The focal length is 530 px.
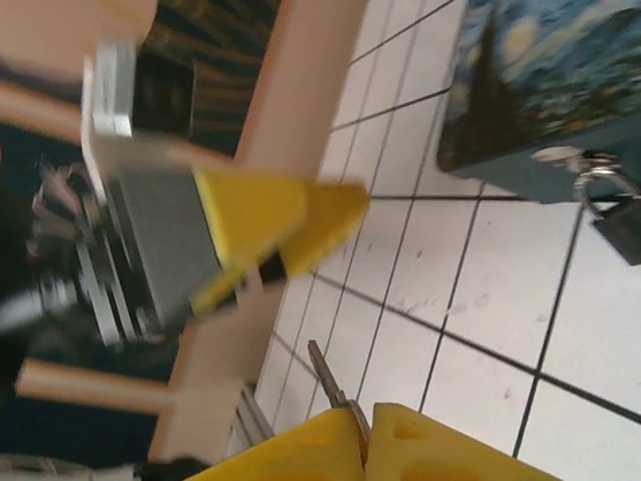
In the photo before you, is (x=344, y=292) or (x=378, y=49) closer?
(x=344, y=292)

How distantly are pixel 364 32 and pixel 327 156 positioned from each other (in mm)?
180

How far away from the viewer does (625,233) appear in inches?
8.96

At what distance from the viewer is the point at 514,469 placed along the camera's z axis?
0.066 metres

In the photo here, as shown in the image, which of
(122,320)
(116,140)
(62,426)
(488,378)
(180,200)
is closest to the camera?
(180,200)

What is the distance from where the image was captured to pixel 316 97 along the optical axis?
0.812 metres

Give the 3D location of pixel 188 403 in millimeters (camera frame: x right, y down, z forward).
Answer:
(-196, 244, 802)

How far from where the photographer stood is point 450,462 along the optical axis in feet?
0.228

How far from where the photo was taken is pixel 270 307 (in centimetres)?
81.4

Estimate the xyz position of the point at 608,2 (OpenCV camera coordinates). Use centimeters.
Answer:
(11.3, -9.4, 20.1)

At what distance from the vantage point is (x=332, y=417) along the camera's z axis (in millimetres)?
85

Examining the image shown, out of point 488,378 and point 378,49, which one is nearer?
point 488,378

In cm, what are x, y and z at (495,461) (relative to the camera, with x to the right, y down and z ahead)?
(2.3, 2.9, 6.8)

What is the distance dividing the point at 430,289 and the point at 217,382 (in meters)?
0.501

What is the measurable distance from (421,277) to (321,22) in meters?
0.537

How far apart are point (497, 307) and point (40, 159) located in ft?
2.098

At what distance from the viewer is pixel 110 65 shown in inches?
9.31

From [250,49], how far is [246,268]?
2.172 feet

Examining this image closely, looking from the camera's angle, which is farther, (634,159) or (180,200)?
(634,159)

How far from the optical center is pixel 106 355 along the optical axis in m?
0.762

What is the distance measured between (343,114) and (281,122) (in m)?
0.118

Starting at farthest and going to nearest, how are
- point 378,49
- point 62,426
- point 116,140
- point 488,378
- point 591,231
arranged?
1. point 62,426
2. point 378,49
3. point 488,378
4. point 591,231
5. point 116,140

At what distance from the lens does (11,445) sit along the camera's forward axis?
72.9cm
